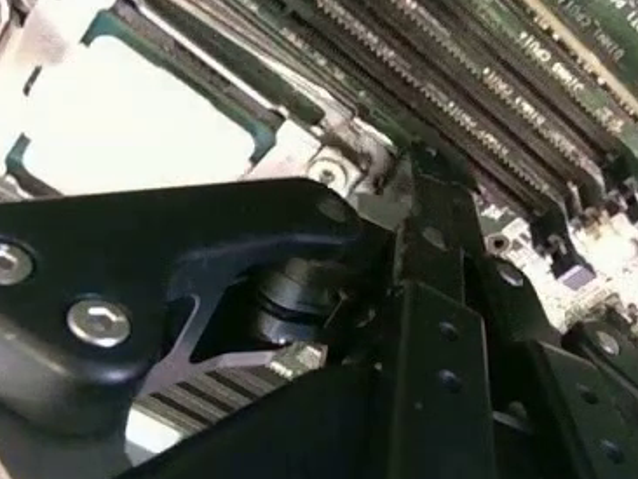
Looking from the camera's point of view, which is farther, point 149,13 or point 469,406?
point 149,13

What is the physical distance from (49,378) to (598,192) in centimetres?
11.6

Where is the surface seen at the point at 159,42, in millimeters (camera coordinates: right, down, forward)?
(-31, -39, 139)

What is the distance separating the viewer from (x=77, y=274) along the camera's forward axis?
0.250 ft

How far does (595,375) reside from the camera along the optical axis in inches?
3.72

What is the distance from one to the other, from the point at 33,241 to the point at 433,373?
47 mm

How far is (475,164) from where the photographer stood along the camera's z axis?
15.0 centimetres

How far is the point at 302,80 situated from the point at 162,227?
6.5 centimetres

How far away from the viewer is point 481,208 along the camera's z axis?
0.157m

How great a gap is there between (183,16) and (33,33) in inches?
1.18

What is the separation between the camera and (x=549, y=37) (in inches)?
5.11

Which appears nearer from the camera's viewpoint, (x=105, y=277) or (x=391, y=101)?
(x=105, y=277)

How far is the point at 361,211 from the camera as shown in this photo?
0.405ft

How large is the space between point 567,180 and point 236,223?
84mm

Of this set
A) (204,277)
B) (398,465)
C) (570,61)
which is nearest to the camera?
(398,465)

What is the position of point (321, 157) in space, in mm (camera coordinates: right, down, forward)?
(1, -18, 150)

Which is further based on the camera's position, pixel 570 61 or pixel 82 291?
pixel 570 61

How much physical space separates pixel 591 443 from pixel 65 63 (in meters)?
0.120

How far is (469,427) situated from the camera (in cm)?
7.5

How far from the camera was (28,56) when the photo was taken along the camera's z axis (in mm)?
143

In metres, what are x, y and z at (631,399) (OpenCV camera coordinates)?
(0.048, 0.024, 0.102)

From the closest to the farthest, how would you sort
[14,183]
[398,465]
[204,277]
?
[398,465] < [204,277] < [14,183]

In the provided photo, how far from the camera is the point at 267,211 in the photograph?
0.335ft
